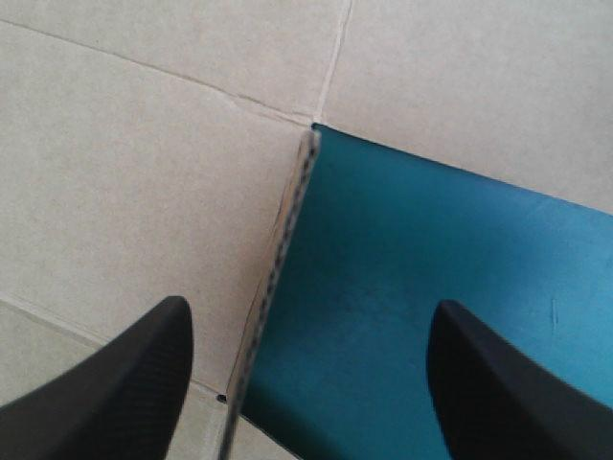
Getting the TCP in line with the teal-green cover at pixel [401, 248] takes 1.2 inches to the right and 0.3 inches up.
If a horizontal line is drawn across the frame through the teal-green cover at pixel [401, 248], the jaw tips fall below it.
